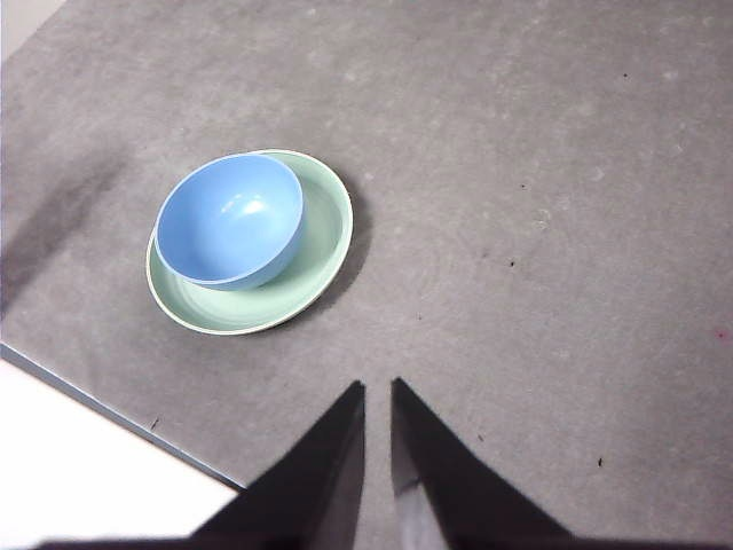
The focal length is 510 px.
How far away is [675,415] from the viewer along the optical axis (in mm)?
365

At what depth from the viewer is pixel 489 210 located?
470 millimetres

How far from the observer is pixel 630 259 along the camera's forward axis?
1.392 ft

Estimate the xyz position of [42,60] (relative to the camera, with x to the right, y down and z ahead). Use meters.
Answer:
(-0.462, -0.296, 0.717)

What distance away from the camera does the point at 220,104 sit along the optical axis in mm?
606

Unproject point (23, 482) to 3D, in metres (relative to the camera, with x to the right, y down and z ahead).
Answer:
(-0.295, 0.176, 0.431)

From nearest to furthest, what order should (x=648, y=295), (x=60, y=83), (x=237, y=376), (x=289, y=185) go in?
(x=648, y=295) → (x=237, y=376) → (x=289, y=185) → (x=60, y=83)

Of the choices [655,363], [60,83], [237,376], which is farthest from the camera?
[60,83]

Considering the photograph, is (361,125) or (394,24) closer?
(361,125)

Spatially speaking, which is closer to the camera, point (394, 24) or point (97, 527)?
point (97, 527)

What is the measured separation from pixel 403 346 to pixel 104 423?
0.264 metres

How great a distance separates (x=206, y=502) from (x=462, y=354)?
0.227 m

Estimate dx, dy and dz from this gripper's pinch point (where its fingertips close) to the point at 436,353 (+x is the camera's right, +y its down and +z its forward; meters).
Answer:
(0.048, 0.035, 0.292)

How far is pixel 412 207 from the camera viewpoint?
0.487 meters

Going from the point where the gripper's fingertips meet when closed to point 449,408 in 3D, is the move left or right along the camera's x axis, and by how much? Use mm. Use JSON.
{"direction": "right", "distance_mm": 55}

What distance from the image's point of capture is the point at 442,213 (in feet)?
1.564

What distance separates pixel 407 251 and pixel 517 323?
11.5 centimetres

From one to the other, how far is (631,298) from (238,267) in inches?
13.39

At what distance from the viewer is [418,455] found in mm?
86

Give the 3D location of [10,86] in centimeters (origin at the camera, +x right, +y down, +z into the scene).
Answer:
(-49.7, -25.5, 70.3)

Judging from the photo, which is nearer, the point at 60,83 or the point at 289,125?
the point at 289,125

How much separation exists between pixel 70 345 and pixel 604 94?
22.27 inches

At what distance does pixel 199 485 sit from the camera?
40.4 centimetres

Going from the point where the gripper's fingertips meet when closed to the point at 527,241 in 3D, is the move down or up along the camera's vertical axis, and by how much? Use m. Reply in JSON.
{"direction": "up", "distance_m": 0.058}

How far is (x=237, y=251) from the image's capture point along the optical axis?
1.623 ft

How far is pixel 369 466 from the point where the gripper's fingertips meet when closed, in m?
0.286

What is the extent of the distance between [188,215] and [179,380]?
15.4 centimetres
